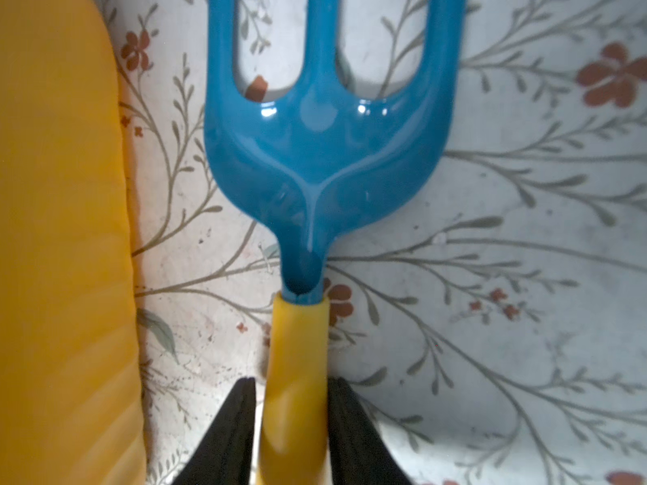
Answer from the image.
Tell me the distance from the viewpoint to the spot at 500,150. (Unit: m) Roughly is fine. That's 0.08 metres.
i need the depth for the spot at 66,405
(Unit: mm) Maybe 73 millimetres.
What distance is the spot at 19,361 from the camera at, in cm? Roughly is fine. I'd say 6 centimetres.
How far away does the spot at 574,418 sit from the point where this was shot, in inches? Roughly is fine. 4 inches or so.
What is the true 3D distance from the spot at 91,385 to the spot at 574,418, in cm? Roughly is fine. About 15 centimetres apart.
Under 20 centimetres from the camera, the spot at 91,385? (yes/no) yes
